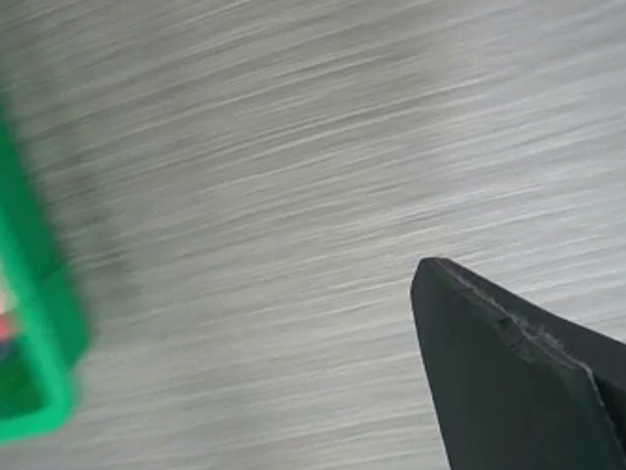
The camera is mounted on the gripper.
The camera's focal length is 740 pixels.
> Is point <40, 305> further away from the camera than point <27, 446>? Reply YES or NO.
NO
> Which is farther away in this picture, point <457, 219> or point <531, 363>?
point <457, 219>
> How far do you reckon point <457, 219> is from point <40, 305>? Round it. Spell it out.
nineteen centimetres
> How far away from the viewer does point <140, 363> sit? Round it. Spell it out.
thirty-eight centimetres
